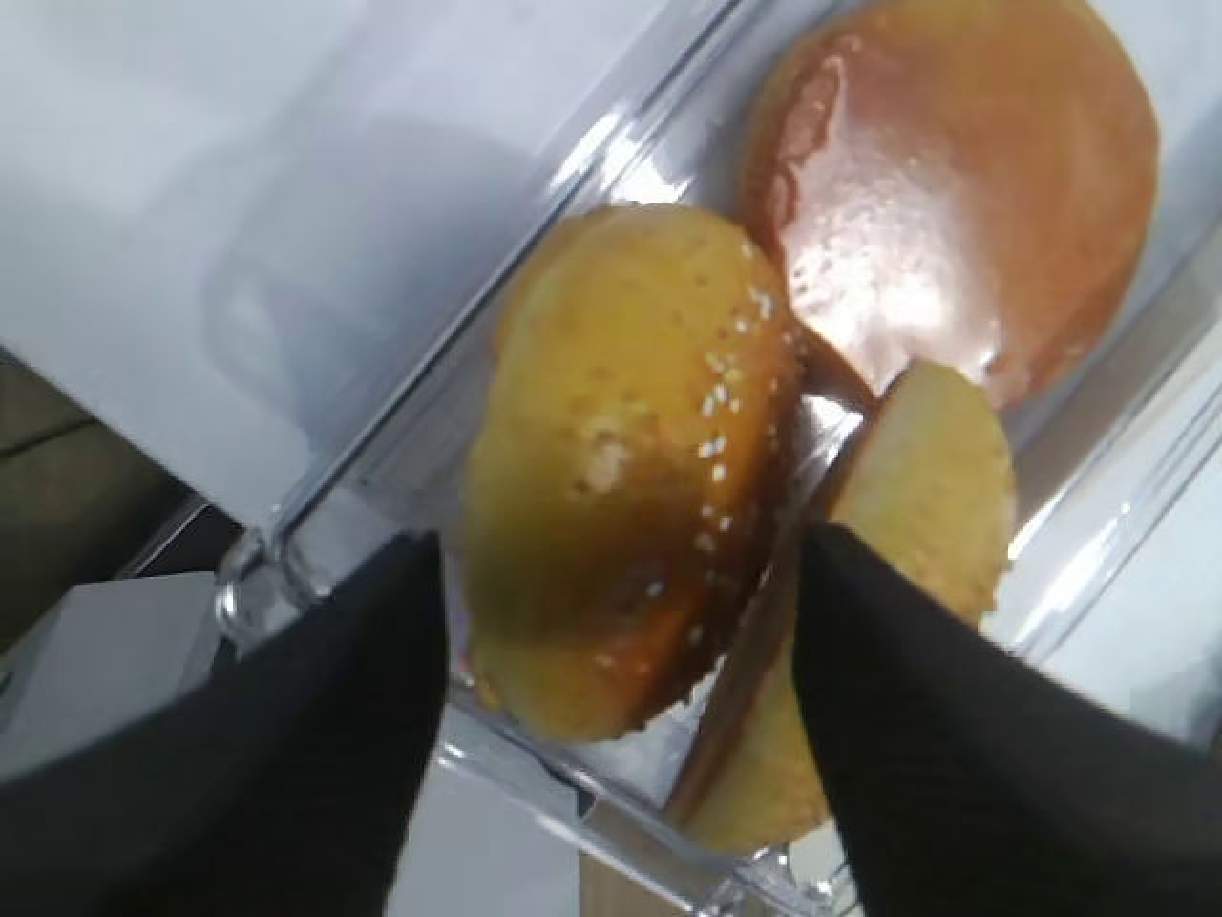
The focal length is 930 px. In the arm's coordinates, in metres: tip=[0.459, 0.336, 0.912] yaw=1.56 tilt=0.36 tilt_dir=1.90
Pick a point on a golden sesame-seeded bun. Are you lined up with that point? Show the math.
Golden sesame-seeded bun: at (632, 459)
Where the gripper would land: (617, 626)
Offset right in the picture ~ 0.003 m
Offset up in the picture ~ 0.023 m
Picture right, in the arm's axes = (cos(yaw), sin(yaw)) = (cos(1.56), sin(1.56)) = (0.011, 1.000)
Picture up, in the arm's axes = (-sin(yaw), cos(yaw)) = (-1.000, 0.011)
Move = offset right * picture right + offset up * picture up = 0.003 * (0.011, 1.000) + 0.023 * (-1.000, 0.011) = (-0.023, 0.003) m
Target = tip + move = (0.459, 0.336) + (-0.023, 0.003) = (0.436, 0.339) m
Distance to move = sqrt((-0.023)**2 + 0.003**2) = 0.023 m
Lined up (within 0.02 m)? 0.023 >= 0.02, so no
